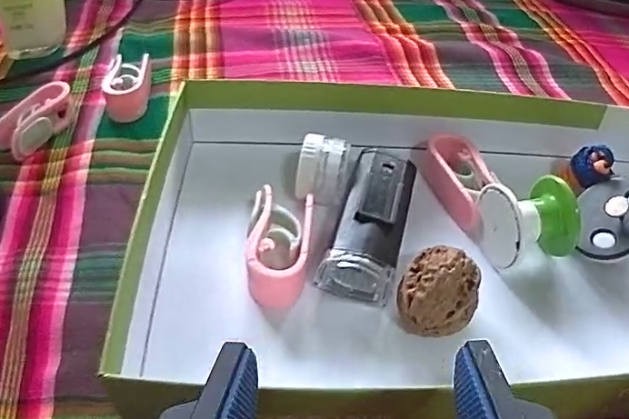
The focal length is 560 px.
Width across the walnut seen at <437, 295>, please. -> ~2.7 centimetres.
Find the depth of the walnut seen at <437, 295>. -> ~17.7 centimetres.
